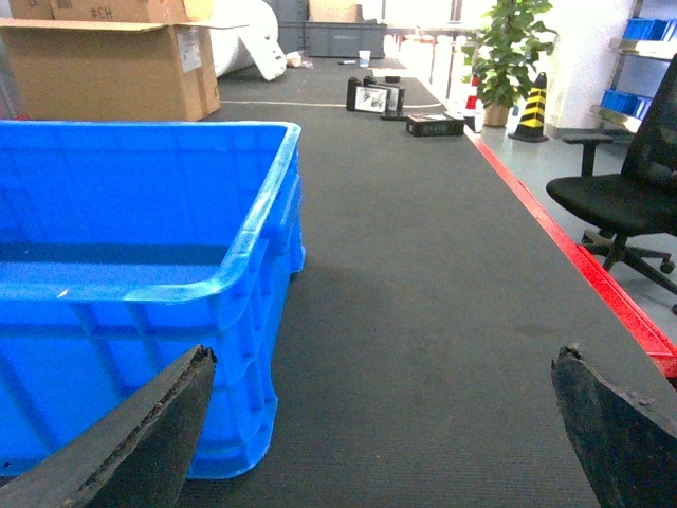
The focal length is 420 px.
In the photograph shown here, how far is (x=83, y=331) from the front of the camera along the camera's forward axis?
22.5 cm

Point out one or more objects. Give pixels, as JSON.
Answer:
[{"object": "striped cone", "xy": [531, 106]}, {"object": "black office chair", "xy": [624, 202]}]

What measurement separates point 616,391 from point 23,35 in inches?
54.27

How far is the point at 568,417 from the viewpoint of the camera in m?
0.094

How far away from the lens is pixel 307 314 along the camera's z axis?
46.3cm

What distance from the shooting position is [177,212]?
1.720 feet

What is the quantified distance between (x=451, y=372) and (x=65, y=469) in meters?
0.365

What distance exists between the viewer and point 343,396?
368 mm

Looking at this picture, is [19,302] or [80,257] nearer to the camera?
[19,302]

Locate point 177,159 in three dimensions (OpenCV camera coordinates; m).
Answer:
(-0.196, -0.119, 0.487)

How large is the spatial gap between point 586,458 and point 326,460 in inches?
10.28

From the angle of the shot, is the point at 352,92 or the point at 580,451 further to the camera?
the point at 352,92

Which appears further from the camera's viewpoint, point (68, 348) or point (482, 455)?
point (482, 455)

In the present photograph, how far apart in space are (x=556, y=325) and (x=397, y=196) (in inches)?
15.37

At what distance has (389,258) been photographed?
22.62 inches

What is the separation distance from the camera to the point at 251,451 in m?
0.297

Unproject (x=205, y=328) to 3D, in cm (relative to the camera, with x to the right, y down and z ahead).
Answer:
(-7.6, 3.6, 22.9)

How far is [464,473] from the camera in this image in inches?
12.17
